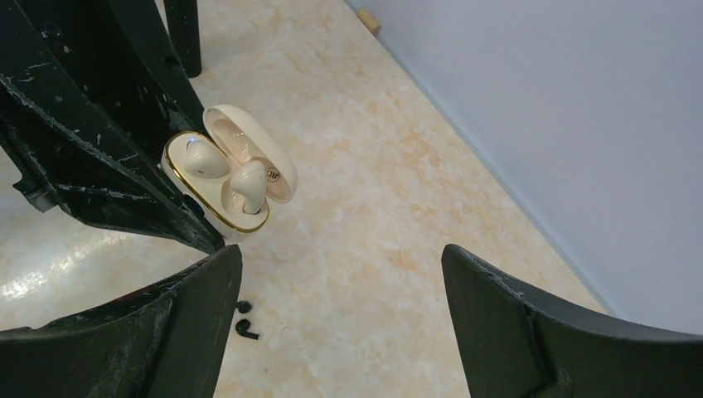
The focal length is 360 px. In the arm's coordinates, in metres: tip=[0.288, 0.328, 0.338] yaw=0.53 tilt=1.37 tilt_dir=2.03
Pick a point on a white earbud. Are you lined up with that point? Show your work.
White earbud: pixel (247, 182)
Where the gripper would land if it went straight down: (261, 340)
Error right in the image ≈ -0.041 m
Error up in the image ≈ 0.021 m
Image right, in the arm's axes = (cos(yaw), sin(yaw)) = (cos(0.53), sin(0.53)) = (0.863, 0.506)
Image up, in the arm's axes = (-sin(yaw), cos(yaw)) = (-0.506, 0.863)
Move = error right * image right + error up * image up = -0.041 * (0.863, 0.506) + 0.021 * (-0.506, 0.863) = (-0.046, -0.003) m
Target = tip + move = (0.288, 0.328) + (-0.046, -0.003) = (0.242, 0.325) m
Length of the move = sqrt((-0.046)^2 + (-0.003)^2) = 0.046 m
Lined up (within 0.02 m)? 0.046 >= 0.02, so no
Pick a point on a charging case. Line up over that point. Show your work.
Charging case: pixel (242, 140)
Where the gripper would land if it went straight down: (261, 340)
Error right in the image ≈ -0.046 m
Error up in the image ≈ 0.044 m
Image right, in the arm's axes = (cos(yaw), sin(yaw)) = (cos(0.53), sin(0.53)) = (0.863, 0.506)
Image up, in the arm's axes = (-sin(yaw), cos(yaw)) = (-0.506, 0.863)
Move = error right * image right + error up * image up = -0.046 * (0.863, 0.506) + 0.044 * (-0.506, 0.863) = (-0.062, 0.015) m
Target = tip + move = (0.288, 0.328) + (-0.062, 0.015) = (0.226, 0.343) m
Length of the move = sqrt((-0.062)^2 + 0.015^2) = 0.064 m
Already lined up (within 0.02 m)? 0.064 >= 0.02, so no
